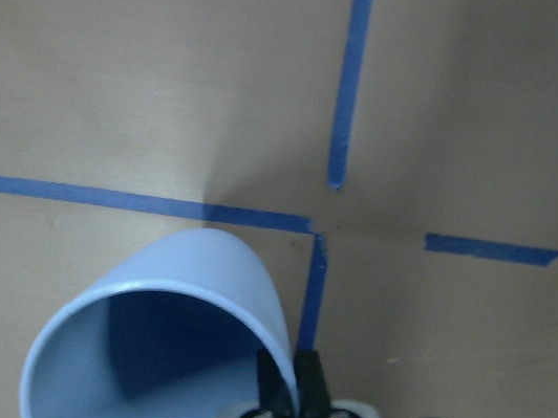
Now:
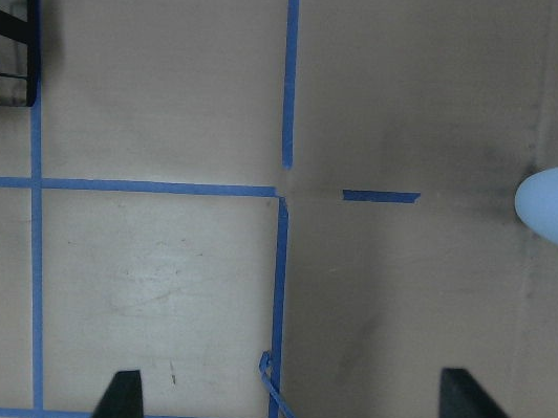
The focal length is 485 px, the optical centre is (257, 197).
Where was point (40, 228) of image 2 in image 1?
out of view
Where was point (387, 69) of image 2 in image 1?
[535, 28]
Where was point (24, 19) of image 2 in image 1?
out of view
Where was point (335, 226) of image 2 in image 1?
[404, 292]
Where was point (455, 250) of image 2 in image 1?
out of view
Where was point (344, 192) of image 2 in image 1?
[429, 237]
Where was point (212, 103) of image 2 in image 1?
[214, 64]
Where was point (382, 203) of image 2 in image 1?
[491, 263]
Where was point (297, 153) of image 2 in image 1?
[354, 164]
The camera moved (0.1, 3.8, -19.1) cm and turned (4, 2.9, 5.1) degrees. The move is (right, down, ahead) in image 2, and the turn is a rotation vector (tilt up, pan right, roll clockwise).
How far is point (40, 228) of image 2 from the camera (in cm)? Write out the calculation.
Match in image 1: out of view, so can't triangulate
Depth ~ 47.1 cm
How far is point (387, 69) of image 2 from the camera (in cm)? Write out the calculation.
Match in image 1: (535, 28)
Lens distortion: small
Corrected for the turn = (535, 28) rotated by (-4, -2.9, -5.1) degrees = (484, 47)
Disparity in x = 484 - 387 = 97 px
Pixels from centre = 484 - 257 = 227 px
Depth = (focal length * move right - pixels from centre * move ahead) / disparity = (485 * 0.1 - 227 * (-19.1)) / 97 = (48.5 - (-4335.7)) / 97 = 4384.2 / 97 = 45.2 cm
